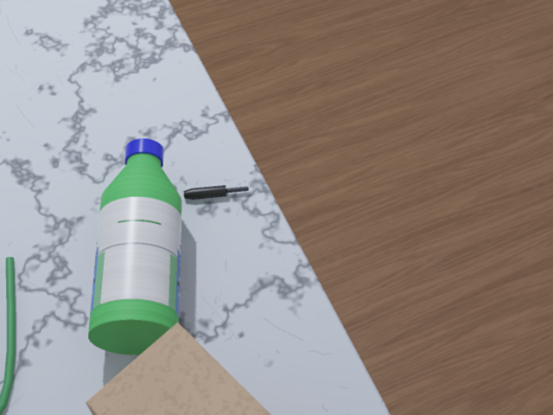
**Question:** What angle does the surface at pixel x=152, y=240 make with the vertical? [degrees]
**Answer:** 63 deg

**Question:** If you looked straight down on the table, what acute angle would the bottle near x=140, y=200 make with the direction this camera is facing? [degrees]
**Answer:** 3 deg

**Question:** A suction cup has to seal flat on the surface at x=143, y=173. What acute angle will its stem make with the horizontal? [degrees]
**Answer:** 60 deg

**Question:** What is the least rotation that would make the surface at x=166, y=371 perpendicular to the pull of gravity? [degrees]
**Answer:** 0 deg

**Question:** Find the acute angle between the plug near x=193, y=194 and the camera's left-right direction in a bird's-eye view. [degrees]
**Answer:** 7 deg

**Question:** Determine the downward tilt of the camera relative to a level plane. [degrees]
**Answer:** 58 deg

